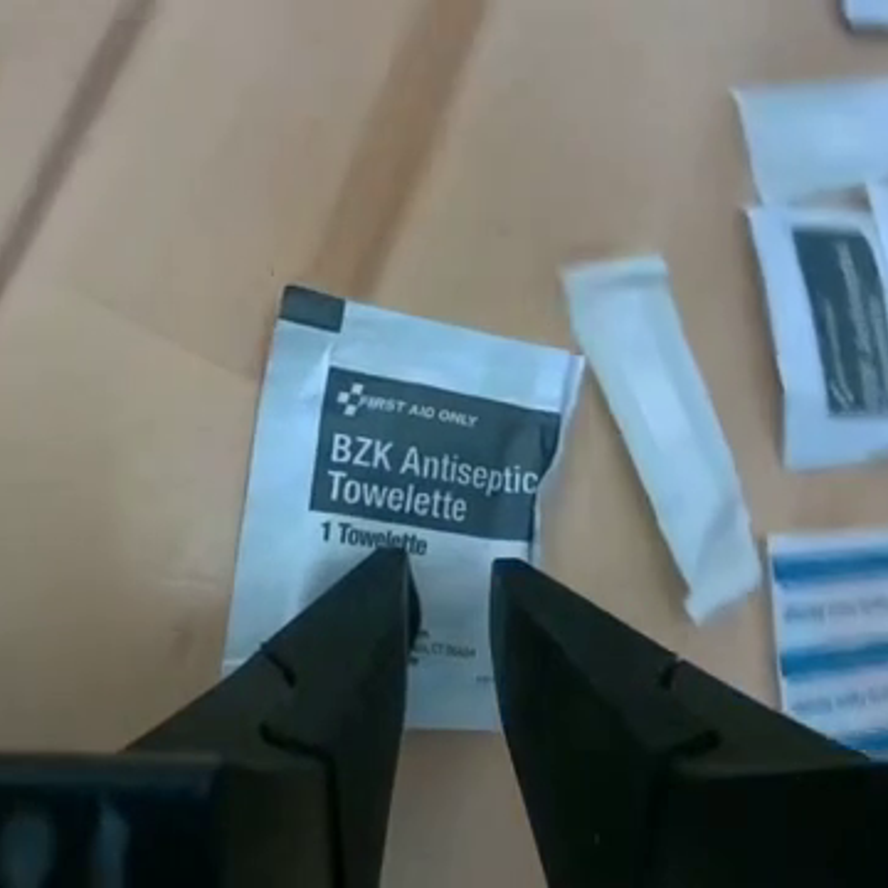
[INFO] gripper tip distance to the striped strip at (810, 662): 75 mm
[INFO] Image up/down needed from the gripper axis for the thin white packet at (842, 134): up
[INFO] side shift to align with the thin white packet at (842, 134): right 85 mm
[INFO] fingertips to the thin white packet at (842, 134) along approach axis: 73 mm
